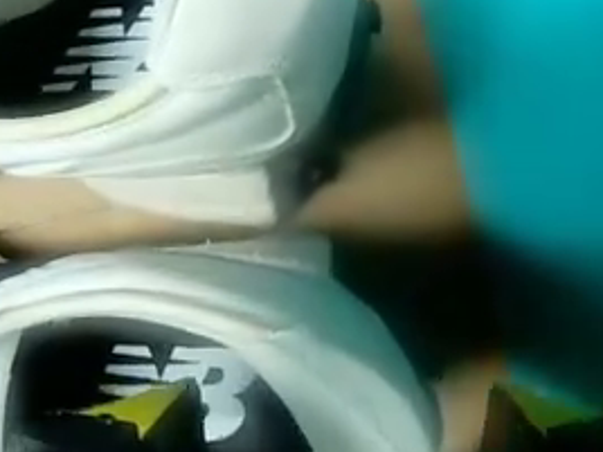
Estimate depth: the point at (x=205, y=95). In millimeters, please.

Around 81 mm.

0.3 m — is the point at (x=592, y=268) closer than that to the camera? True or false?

True.

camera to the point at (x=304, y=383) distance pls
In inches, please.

Around 3.2 in.

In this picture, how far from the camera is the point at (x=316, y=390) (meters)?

Around 0.082 m.

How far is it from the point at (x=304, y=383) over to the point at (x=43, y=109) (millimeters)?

Around 120 mm.

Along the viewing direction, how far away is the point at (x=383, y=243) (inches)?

Around 6.9 in.

